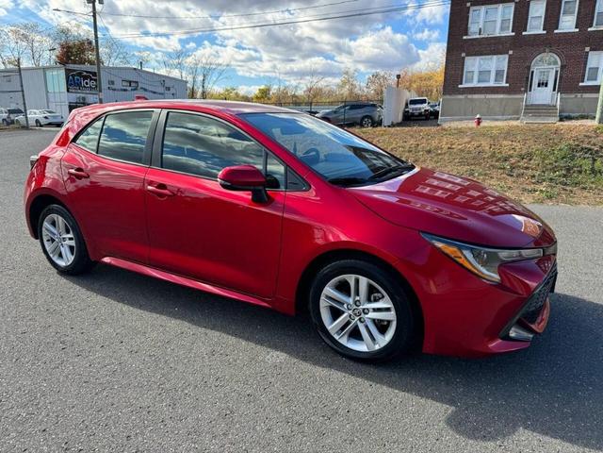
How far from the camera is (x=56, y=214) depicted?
4340 mm

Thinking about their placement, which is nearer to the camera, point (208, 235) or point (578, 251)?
point (208, 235)

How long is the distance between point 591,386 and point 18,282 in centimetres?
472

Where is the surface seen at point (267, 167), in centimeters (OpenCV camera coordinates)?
(-24, -41, 319)

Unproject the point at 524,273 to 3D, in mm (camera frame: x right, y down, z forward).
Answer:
(1301, 272, 2650)

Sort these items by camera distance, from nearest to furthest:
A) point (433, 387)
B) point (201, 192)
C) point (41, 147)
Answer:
point (433, 387) → point (201, 192) → point (41, 147)

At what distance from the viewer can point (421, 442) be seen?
7.61ft

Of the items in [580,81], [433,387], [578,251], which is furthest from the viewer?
[580,81]

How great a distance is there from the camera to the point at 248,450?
2.26m

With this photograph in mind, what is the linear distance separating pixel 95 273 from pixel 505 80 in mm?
27078

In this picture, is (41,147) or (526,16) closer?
(41,147)

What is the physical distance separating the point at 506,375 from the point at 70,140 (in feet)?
13.7

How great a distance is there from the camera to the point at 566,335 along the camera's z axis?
3340 millimetres

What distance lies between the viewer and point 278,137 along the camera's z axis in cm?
334

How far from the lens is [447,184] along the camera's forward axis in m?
3.46

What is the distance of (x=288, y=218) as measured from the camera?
2990mm

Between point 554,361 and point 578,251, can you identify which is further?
point 578,251

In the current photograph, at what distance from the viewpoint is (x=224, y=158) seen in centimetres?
337

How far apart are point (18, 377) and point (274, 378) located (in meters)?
1.60

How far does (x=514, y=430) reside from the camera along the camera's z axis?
2395mm

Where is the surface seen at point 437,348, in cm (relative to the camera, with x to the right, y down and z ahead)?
(82, 73, 272)

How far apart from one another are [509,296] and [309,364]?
1310mm

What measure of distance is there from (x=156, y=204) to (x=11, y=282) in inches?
75.6
